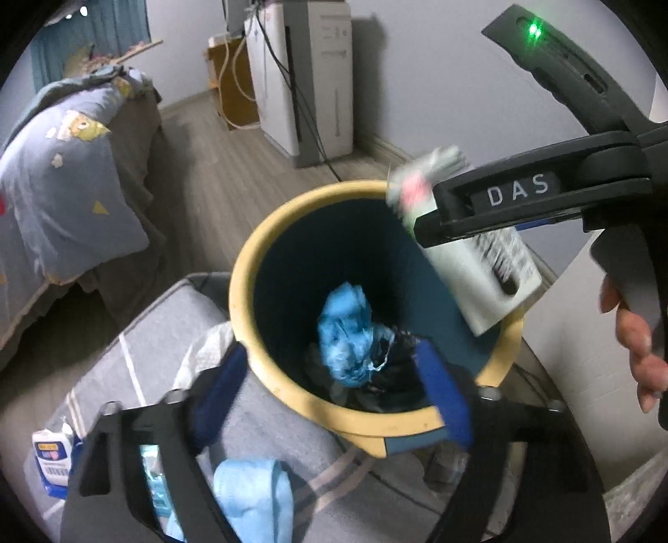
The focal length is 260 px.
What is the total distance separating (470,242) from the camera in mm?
157

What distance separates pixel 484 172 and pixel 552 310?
438 millimetres

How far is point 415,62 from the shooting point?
46.9 centimetres

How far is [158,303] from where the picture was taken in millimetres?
232

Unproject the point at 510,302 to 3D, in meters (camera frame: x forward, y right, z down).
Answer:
(0.151, 0.125, 0.019)

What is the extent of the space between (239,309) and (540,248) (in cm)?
59.8

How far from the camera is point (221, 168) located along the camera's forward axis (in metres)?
0.857

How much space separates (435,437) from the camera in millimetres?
132

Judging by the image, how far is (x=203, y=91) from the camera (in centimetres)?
200.2

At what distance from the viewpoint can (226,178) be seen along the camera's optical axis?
804mm

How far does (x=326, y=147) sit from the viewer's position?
2.585ft

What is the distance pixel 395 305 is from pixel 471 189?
0.362 m

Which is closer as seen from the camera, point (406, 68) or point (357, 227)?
point (357, 227)

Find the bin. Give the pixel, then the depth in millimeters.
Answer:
[250,267], 217 millimeters

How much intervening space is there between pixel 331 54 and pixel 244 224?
0.566m

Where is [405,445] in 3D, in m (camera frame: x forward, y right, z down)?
(0.132, 0.045, 0.107)

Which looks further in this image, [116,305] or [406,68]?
[406,68]

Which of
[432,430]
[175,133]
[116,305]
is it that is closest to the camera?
[432,430]
